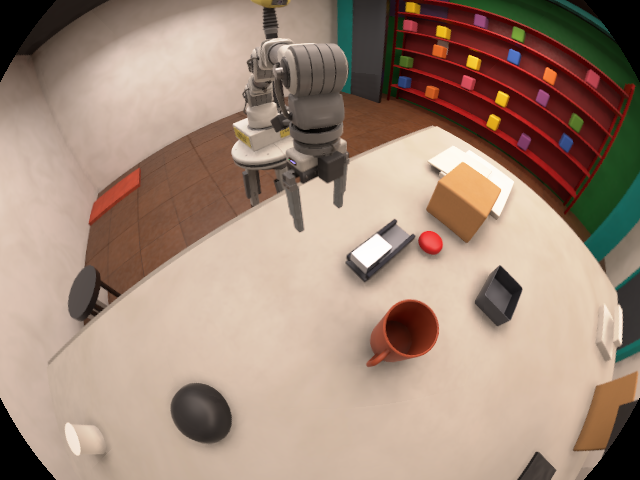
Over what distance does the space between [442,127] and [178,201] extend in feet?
12.969

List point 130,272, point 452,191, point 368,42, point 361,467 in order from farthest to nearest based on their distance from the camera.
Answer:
point 368,42 > point 130,272 > point 452,191 > point 361,467

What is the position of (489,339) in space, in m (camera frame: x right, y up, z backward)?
(0.436, -0.256, -0.390)

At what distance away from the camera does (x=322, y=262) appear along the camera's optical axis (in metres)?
0.547

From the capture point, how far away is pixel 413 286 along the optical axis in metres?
0.497

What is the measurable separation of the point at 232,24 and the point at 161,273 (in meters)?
4.009

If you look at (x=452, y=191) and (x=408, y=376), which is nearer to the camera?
(x=408, y=376)

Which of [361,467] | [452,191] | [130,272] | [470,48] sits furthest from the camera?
[470,48]

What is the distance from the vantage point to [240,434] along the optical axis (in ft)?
0.977

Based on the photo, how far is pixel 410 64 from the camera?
8.876ft

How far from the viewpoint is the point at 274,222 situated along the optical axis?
2.071ft

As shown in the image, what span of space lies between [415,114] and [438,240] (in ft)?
12.077

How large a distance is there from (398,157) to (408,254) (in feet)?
1.620

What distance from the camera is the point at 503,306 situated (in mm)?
431

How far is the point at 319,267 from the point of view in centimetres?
53.9

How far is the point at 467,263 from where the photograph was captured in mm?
525

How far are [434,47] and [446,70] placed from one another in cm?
55.4

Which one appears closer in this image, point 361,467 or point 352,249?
point 361,467

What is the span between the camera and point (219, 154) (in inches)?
93.71

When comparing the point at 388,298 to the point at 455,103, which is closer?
the point at 388,298

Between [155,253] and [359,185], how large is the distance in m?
1.804

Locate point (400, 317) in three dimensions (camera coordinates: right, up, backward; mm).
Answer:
(173, -166, -419)

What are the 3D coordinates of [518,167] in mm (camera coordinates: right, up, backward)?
(3259, 1190, -2311)
